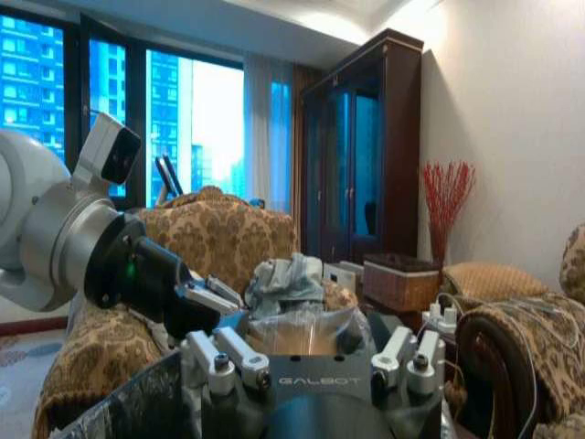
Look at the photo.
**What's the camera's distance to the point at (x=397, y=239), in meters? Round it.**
2.55 meters

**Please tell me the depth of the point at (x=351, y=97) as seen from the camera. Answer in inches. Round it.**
113 inches

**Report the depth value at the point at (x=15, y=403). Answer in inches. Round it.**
85 inches

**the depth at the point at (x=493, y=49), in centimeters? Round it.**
206 centimeters

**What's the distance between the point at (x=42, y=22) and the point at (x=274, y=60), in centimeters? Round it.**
237 centimeters

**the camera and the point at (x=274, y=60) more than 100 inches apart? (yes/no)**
Yes

